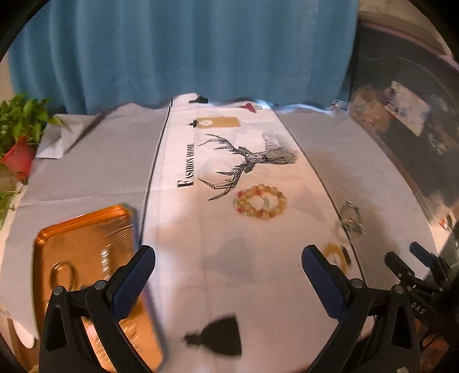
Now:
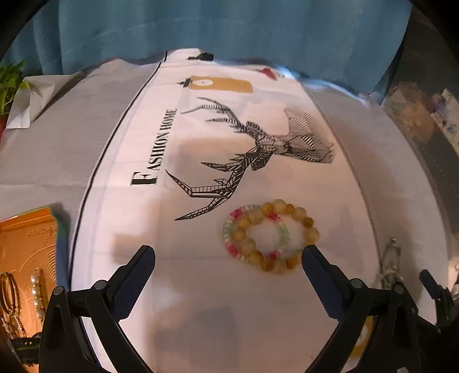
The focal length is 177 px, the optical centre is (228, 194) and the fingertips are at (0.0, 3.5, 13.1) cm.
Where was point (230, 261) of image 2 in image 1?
[239, 216]
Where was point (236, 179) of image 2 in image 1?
[237, 178]
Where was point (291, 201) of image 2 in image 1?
[268, 185]
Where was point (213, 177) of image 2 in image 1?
[224, 178]
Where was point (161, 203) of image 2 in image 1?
[198, 194]
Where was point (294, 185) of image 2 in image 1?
[270, 177]
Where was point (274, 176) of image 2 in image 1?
[257, 174]
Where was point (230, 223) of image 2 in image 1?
[236, 198]
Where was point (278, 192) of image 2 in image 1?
[261, 182]
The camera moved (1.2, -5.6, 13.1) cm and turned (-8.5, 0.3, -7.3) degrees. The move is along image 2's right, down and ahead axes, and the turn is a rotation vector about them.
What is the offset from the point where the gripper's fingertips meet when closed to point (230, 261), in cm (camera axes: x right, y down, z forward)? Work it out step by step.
Match in image 1: (239, 216)
Lens distortion: small
Corrected for the turn = (239, 216) rotated by (8.5, -0.3, 7.3) degrees = (237, 191)
Parallax in y = 191 - 261 = -70 px
Pixels from centre = 191 - 194 = -3 px
Depth = (focal length * move down - pixels from centre * move ahead) / parallax = (177 * (-5.6) - (-3) * 13.1) / (-70) = (-991.2 - (-39.3)) / (-70) = -951.9 / (-70) = 13.6 cm
Right of the camera ≈ 0.2 cm
Down from the camera ≈ 5.4 cm
Offset = (right, down, depth) - fingertips = (0.2, 5.4, 13.6) - (0.0, 3.5, 13.1) = (0.2, 1.9, 0.5) cm
Is that point where the fingertips would close? no
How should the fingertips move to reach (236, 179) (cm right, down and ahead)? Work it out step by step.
Match in image 1: (237, 178)
Lens distortion: small
Corrected for the turn = (237, 178) rotated by (8.5, -0.3, 7.3) degrees = (240, 152)
Parallax in y = 152 - 179 = -27 px
Pixels from centre = 152 - 194 = -42 px
Depth = (focal length * move down - pixels from centre * move ahead) / parallax = (177 * (-5.6) - (-42) * 13.1) / (-27) = (-991.2 - (-550.2)) / (-27) = -441 / (-27) = 16.3 cm
Right of the camera = (x - centre x) * depth / focal length = (236 - 228) * 16.3 / 177 = 0.7 cm
Down from the camera = (y - centre y) * depth / focal length = (179 - 194) * 16.3 / 177 = -1.4 cm
Offset = (right, down, depth) - fingertips = (0.7, -1.4, 16.3) - (0.0, 3.5, 13.1) = (0.7, -4.9, 3.2) cm
Is that point where the fingertips would close? no
